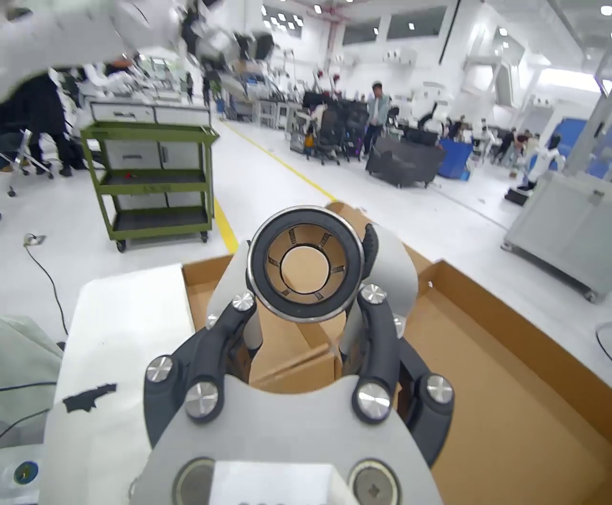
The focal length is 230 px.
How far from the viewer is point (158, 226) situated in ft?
5.129

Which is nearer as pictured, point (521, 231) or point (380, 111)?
point (521, 231)

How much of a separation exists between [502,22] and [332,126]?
509.8 cm

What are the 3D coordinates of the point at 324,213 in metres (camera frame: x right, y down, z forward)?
(0.011, -0.013, 0.099)

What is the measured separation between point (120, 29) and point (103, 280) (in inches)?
20.81

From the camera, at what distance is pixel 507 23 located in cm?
444.9

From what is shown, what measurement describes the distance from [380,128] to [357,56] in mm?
3818

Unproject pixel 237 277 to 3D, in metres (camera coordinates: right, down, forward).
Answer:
(-0.027, 0.014, 0.100)

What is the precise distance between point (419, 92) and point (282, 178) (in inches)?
103.82

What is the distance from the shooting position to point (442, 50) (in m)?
5.059

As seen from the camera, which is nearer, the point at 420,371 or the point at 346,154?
the point at 420,371

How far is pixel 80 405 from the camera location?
27.2 cm

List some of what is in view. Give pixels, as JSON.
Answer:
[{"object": "cylindrical bearing", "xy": [306, 269]}]

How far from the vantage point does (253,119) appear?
18.082 ft

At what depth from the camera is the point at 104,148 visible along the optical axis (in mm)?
1398

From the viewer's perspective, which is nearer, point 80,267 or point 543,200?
point 80,267

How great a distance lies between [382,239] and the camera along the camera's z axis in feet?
0.327

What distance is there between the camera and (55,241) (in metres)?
1.481
